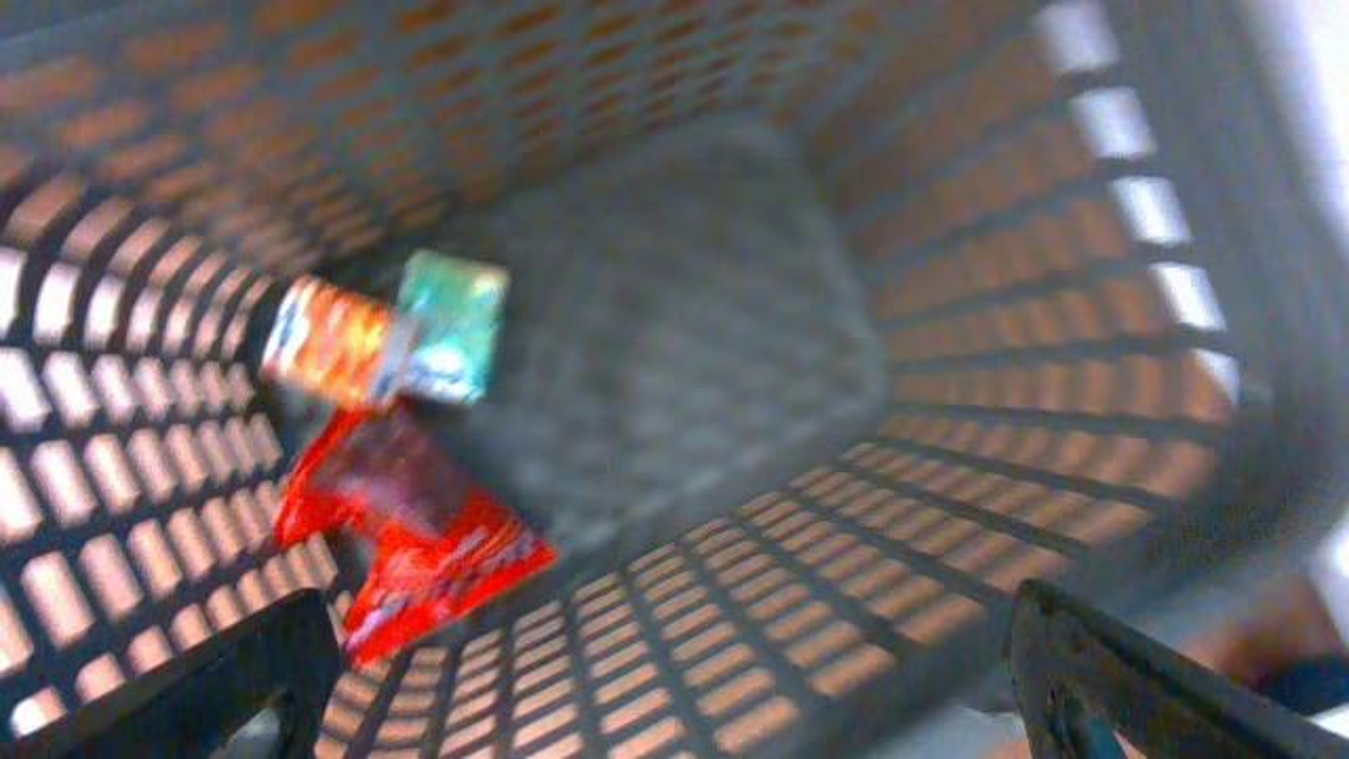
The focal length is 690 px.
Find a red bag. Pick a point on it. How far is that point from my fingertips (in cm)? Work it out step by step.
Where the fingertips would meet: at (670, 624), depth ≈ 9.5 cm
Red bag: at (376, 483), depth ≈ 34.4 cm
Forward = object depth - fingertip depth = 34.4 - 9.5 = 24.9 cm
Right of the fingertips ≈ -15.1 cm
Down from the fingertips ≈ 1.8 cm
Distance = √(forward² + right² + down²) = √(24.9² + (-15.1)² + 1.8²) = 29.2 cm
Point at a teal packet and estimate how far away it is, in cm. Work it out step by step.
Pixel: (452, 292)
Opposite edges: (430, 396), (459, 260)
Apparent size = √((459 - 430)² + (396 - 260)²) = 139 px
Actual size ≈ 7.7 cm
Distance = focal length · actual size / apparent size = 690 · 7.7 / 139 = 38.2 cm
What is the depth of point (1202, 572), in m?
0.21
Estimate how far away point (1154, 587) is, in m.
0.21
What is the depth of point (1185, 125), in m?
0.23
